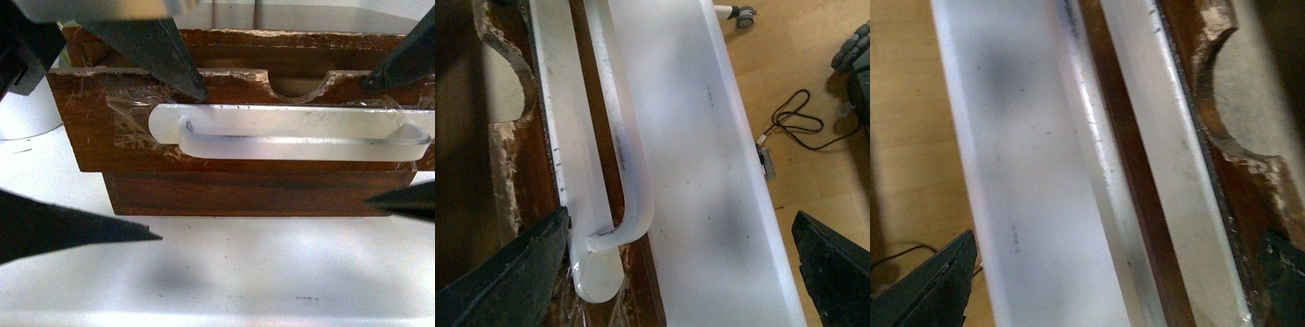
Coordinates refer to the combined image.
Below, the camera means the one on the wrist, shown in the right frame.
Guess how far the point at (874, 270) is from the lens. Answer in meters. 0.851
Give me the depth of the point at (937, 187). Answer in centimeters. 95.0
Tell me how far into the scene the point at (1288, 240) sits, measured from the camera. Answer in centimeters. 9.9
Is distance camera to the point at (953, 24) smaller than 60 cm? yes
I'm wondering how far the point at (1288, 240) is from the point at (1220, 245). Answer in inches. 0.8
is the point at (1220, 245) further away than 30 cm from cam no
